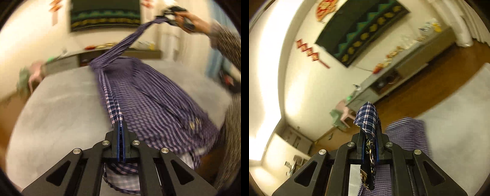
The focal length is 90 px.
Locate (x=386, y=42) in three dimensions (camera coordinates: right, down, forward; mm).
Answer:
(268, -919, 1240)

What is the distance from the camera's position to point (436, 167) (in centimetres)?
4.4

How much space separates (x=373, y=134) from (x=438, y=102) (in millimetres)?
1160

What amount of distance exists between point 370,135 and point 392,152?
0.094 feet

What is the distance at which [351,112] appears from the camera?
6.906ft

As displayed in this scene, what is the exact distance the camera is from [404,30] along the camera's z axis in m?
1.062

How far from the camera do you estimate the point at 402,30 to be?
3.508 feet

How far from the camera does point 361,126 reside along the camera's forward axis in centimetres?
9.3

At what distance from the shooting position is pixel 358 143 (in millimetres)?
82

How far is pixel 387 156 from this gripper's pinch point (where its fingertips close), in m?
0.065

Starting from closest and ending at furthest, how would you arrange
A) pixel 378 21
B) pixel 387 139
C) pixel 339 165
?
pixel 339 165
pixel 387 139
pixel 378 21

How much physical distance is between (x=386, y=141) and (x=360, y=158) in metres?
0.031

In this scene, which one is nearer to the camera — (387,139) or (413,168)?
(413,168)

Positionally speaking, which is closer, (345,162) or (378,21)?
(345,162)

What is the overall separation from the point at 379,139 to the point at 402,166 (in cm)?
3.7

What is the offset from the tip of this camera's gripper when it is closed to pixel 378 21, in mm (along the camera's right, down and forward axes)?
(137, -1174, 828)

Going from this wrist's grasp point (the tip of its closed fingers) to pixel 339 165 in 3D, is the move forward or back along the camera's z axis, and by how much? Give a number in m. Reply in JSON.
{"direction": "back", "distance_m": 0.076}

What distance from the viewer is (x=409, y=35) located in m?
1.092

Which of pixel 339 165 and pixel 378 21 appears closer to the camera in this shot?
pixel 339 165

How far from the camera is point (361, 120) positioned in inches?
4.01

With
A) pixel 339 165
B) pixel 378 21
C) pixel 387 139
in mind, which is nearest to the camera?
pixel 339 165

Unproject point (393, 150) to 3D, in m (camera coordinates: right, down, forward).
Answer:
(0.021, 0.042, 0.069)

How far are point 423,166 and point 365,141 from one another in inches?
2.40

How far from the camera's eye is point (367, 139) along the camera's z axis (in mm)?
89

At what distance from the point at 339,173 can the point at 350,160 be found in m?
0.019

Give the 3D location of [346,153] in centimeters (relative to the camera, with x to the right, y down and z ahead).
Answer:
(-1.9, 4.2, 6.6)
